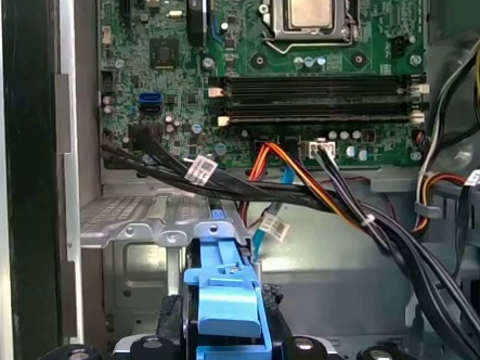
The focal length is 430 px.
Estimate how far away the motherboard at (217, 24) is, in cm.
32.3
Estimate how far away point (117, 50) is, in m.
0.319
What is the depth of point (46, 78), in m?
0.166
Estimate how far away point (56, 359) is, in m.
0.101
